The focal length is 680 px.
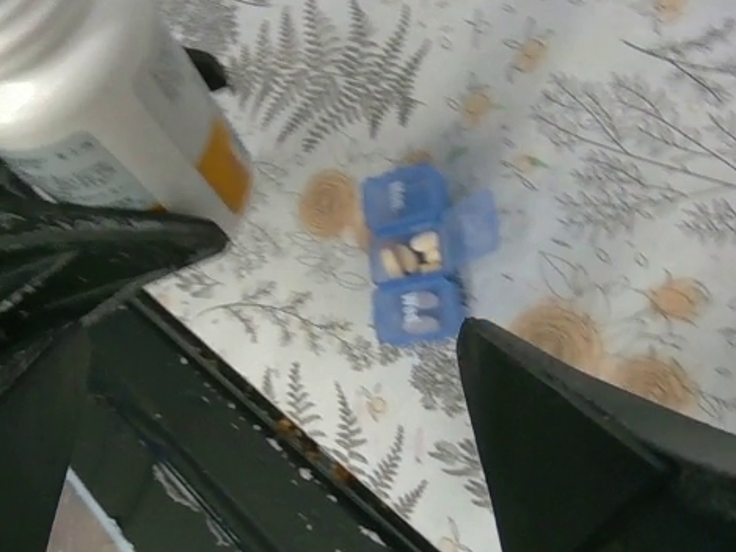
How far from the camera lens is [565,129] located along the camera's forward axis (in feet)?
1.081

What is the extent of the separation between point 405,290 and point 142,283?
0.170 meters

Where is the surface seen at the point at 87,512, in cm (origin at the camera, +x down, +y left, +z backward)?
(16.2, 19.2, -44.7)

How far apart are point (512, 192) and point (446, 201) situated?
0.103 ft

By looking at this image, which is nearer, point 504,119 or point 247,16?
point 504,119

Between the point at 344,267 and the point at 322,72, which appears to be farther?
the point at 322,72

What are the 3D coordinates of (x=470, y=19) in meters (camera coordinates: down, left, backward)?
(-0.135, -0.053, -0.362)

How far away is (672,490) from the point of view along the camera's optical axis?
0.246ft

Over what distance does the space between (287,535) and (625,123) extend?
26.7 cm

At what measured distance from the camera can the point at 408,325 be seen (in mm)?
329

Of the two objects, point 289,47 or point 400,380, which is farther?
point 289,47

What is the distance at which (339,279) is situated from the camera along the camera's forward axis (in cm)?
37.8

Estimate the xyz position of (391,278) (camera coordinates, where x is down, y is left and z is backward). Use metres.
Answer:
(0.001, -0.010, -0.340)

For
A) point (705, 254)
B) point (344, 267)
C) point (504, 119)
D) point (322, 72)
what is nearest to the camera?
point (705, 254)

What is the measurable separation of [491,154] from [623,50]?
0.073 metres

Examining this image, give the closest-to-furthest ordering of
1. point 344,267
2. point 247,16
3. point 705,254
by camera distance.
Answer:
point 705,254
point 344,267
point 247,16

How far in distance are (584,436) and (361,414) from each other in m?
0.272

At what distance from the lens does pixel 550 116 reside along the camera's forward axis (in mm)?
333

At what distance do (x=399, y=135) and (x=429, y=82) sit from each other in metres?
0.032

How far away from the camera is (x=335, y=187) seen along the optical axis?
1.276ft

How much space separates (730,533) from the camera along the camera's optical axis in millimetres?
66

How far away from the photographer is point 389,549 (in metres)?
0.342

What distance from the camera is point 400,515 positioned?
0.342 metres
